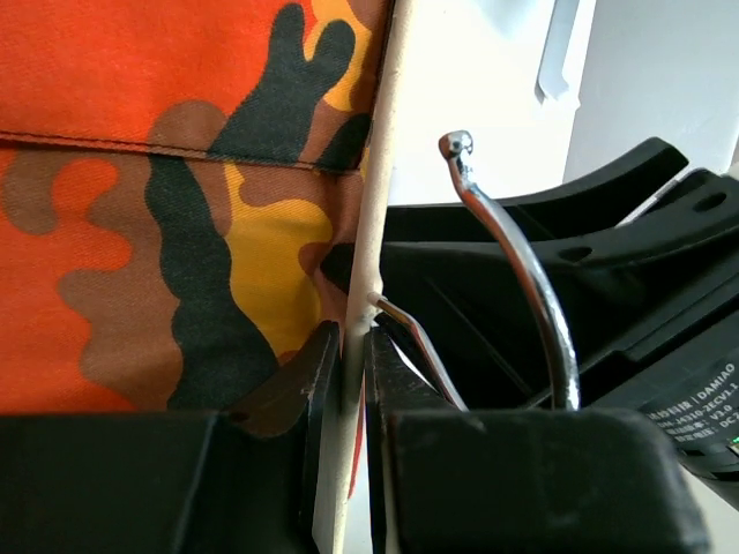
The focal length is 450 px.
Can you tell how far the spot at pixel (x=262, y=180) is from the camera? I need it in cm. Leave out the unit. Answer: 12.5
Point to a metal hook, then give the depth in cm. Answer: (x=525, y=277), 11.8 cm
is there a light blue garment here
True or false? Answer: false
